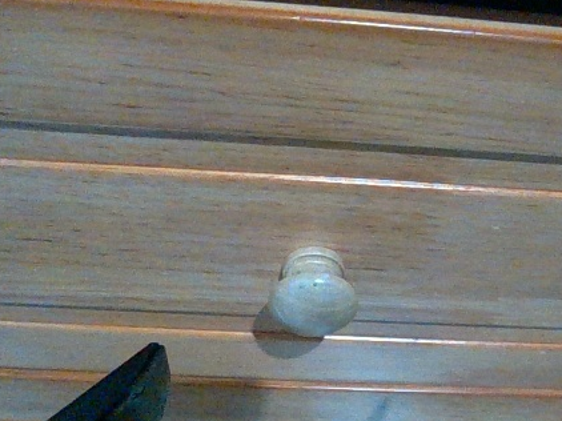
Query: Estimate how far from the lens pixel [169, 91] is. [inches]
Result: 4.6 in
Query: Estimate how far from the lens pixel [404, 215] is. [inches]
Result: 5.4 in
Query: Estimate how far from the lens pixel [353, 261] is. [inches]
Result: 5.9 in
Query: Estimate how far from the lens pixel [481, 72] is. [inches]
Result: 4.3 in
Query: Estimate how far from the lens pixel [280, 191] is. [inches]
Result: 5.3 in
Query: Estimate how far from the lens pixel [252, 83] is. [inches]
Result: 4.5 in
